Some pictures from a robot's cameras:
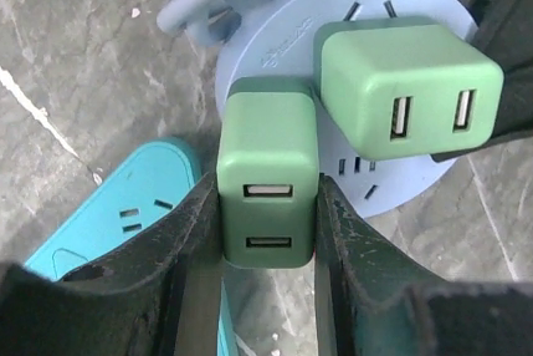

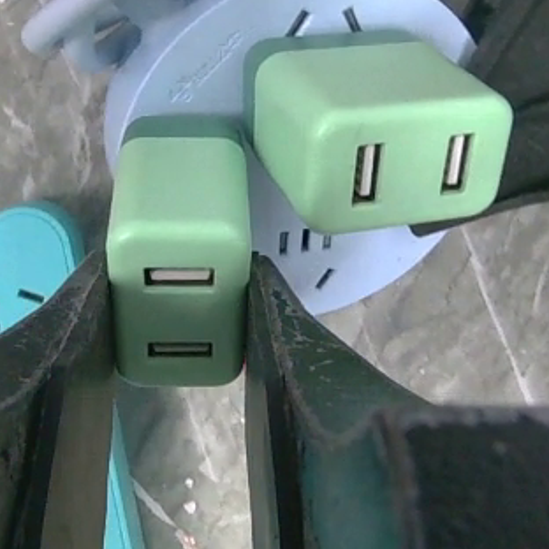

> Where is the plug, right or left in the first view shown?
right
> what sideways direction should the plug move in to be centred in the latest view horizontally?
left
